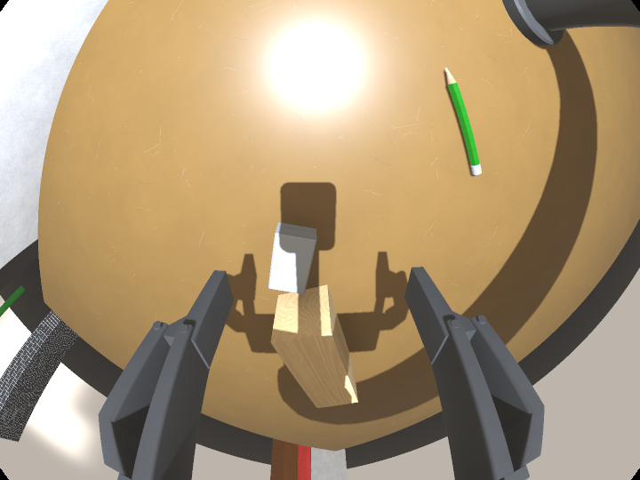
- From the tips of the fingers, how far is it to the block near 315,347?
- 9.5 centimeters
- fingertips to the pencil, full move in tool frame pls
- right: 12.7 centimeters, up: 9.6 centimeters, forward: 8.7 centimeters
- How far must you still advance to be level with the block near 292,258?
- 6.7 centimeters
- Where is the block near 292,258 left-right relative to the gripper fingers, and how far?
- left: 2.2 centimeters
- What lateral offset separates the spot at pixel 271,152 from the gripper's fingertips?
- left: 3.8 centimeters
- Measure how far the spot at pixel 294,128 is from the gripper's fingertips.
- 12.5 centimeters
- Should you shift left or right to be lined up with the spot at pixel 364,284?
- right
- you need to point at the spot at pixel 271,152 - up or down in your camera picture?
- up
